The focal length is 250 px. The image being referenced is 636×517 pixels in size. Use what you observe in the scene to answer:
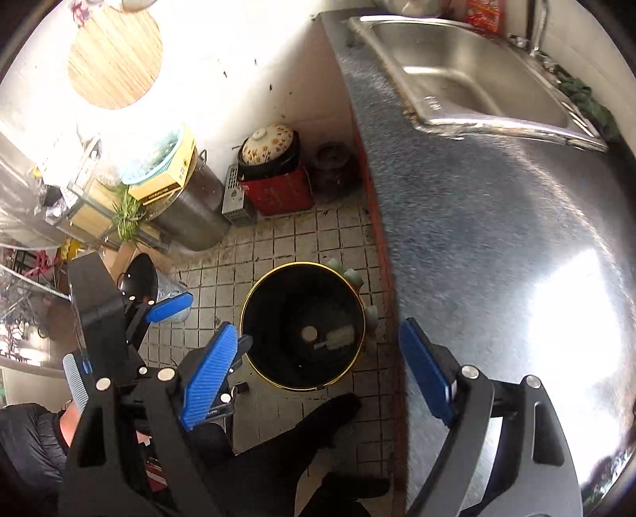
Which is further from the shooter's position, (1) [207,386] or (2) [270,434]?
(2) [270,434]

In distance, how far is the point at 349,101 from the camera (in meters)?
0.248

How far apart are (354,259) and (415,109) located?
804mm

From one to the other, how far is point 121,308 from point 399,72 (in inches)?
14.85

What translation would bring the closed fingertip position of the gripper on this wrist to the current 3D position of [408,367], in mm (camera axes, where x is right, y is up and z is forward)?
(58, -35, 15)

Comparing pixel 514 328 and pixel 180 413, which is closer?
pixel 180 413

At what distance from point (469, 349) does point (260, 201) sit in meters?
1.008

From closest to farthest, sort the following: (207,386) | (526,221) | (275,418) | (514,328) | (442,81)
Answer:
(207,386) → (514,328) → (526,221) → (442,81) → (275,418)

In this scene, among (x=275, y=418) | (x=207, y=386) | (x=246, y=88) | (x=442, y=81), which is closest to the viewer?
(x=207, y=386)

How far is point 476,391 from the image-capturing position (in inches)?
2.42

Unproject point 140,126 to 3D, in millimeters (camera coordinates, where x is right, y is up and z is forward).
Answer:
(-652, 488, 605)

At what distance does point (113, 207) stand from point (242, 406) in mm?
1034

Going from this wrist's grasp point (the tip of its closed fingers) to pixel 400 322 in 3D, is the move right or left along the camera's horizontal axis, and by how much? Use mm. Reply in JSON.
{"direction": "right", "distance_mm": 54}

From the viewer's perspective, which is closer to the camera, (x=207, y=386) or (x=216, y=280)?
(x=207, y=386)

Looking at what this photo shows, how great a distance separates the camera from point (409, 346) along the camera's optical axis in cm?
10.3

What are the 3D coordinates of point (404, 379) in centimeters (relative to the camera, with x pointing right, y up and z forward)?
(5.8, -8.2, 14.6)

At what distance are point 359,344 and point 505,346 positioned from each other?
0.296 m

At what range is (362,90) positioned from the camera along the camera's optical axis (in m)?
0.247

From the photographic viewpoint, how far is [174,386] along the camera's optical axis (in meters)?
0.066

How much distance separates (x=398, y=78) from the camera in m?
0.236

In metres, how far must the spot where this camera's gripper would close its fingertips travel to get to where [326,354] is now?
0.521

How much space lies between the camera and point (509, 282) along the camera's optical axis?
145 millimetres

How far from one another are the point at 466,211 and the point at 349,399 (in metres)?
0.812

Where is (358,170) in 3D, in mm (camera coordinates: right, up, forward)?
(169, 392, 996)

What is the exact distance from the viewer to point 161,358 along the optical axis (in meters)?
1.010

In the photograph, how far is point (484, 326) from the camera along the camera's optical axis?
0.462ft

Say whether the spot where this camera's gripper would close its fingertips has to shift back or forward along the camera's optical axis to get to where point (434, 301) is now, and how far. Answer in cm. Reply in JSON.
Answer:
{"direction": "forward", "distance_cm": 2.6}
